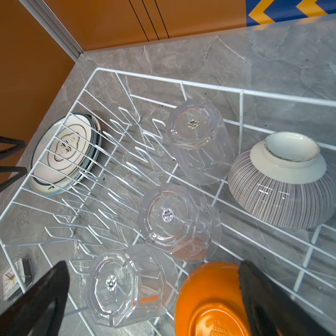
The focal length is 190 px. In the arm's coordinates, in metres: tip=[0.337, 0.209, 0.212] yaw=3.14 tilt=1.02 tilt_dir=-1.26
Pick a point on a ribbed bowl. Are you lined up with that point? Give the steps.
Ribbed bowl: at (284, 186)
Going straight down, the gripper lands at: (207, 268)
Error right in the picture ≈ 0.088 m
Error up in the picture ≈ 0.067 m
Picture right, in the arm's axes = (cos(yaw), sin(yaw)) = (cos(3.14), sin(3.14)) = (-1.000, 0.002)
Picture up, in the arm's axes = (-sin(yaw), cos(yaw)) = (-0.002, -1.000)
Move = error right × picture right + error up × picture up = 0.088 × (-1.000, 0.002) + 0.067 × (-0.002, -1.000) = (-0.088, -0.067) m
Goal = tip + move = (0.337, 0.209) + (-0.088, -0.067) = (0.249, 0.142) m
Distance to move = √((-0.088)² + (-0.067)²) = 0.111 m
Lined up (within 0.02 m)? 0.111 ≥ 0.02, so no
